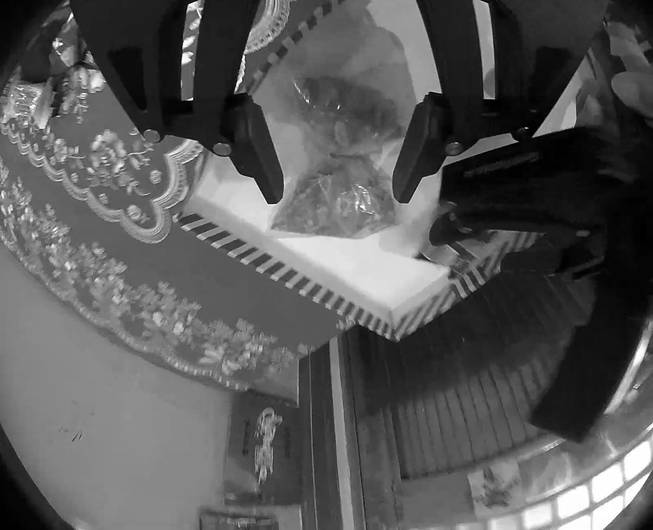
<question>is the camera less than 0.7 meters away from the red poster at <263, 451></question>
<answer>yes</answer>
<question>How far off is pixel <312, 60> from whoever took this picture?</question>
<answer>approx. 0.114 meters</answer>
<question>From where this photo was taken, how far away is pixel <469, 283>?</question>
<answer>approx. 0.203 meters</answer>
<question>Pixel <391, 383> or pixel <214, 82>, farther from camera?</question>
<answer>pixel <391, 383></answer>
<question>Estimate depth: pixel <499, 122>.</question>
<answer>approx. 0.062 meters</answer>
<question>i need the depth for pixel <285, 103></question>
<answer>approx. 0.131 meters</answer>
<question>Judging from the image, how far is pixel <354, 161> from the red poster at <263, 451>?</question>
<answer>approx. 0.534 meters</answer>
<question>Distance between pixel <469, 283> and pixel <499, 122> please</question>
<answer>approx. 0.167 meters</answer>
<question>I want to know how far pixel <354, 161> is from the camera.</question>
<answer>approx. 0.130 meters</answer>
